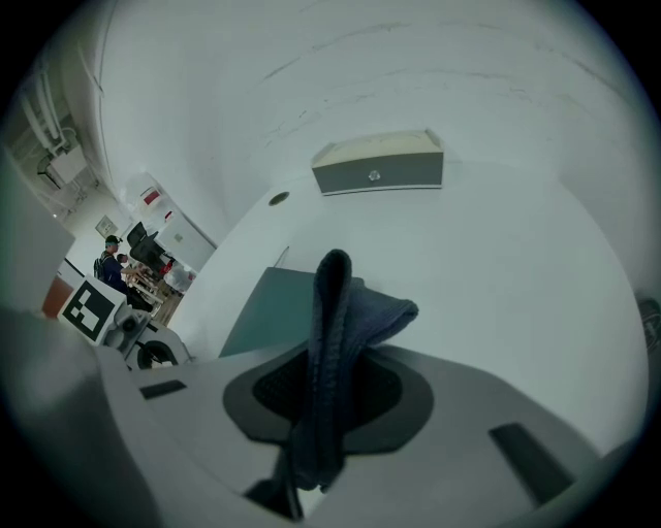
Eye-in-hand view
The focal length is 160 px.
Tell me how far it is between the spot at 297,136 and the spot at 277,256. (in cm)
roughly 31.3 cm

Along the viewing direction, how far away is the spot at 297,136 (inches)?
The camera is 12.6 in from the spot at 297,136.

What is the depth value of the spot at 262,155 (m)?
The spot at 262,155 sits about 0.384 m away.

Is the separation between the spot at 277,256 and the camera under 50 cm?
yes

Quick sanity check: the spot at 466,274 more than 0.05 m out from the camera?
yes

